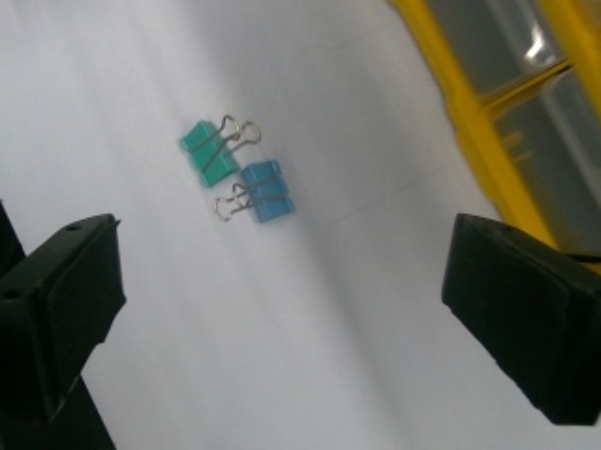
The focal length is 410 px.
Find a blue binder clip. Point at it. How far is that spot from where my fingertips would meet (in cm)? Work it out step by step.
Where the fingertips would meet: pixel (281, 248), depth ≈ 11.2 cm
Blue binder clip: pixel (261, 190), depth ≈ 29.2 cm
Ahead = object depth - fingertip depth = 29.2 - 11.2 = 18.0 cm
Right of the fingertips ≈ 0.0 cm
Down from the fingertips ≈ -3.1 cm
Total distance = √(ahead² + right² + down²) = √(18.0² + 0.0² + (-3.1)²) = 18.3 cm
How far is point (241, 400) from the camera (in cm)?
30.4
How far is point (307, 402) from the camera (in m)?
0.306
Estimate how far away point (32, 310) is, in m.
0.065
